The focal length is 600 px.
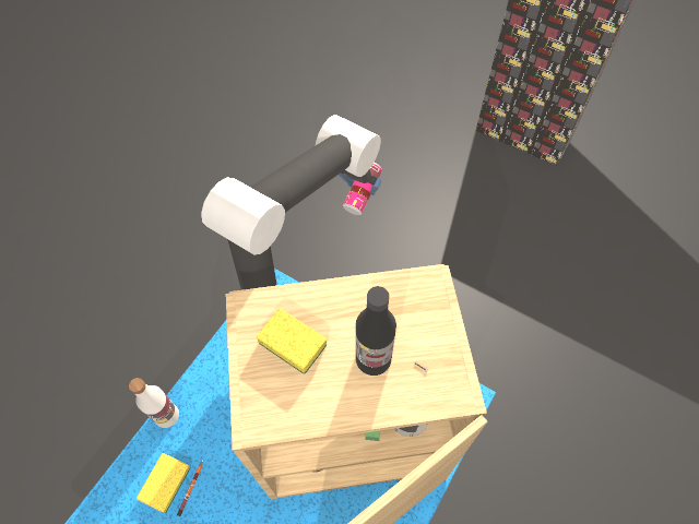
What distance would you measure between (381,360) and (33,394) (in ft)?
5.526

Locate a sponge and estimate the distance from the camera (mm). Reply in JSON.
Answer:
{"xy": [292, 341], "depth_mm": 980}

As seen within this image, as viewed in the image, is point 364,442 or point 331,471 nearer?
point 364,442

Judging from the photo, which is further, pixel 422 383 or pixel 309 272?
pixel 309 272

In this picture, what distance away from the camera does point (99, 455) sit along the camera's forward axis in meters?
1.993

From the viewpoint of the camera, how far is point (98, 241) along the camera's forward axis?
7.932 ft

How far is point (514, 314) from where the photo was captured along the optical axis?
2.238m

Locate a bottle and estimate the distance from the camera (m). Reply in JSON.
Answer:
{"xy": [375, 333], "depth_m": 0.847}

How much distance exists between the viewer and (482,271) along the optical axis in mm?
2333

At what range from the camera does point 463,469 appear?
6.429ft

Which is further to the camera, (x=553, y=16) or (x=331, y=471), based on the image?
(x=553, y=16)

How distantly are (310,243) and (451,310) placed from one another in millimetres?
1415

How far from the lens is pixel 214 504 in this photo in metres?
1.339

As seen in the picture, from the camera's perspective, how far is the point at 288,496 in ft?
4.411

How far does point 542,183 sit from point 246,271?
1.775 metres

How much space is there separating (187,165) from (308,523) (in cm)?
175.1

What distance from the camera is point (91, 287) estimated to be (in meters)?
2.312

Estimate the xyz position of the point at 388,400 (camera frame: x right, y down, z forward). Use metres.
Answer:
(0.062, 0.223, 0.959)

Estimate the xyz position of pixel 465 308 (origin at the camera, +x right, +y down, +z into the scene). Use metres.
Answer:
(0.440, 0.176, 2.254)
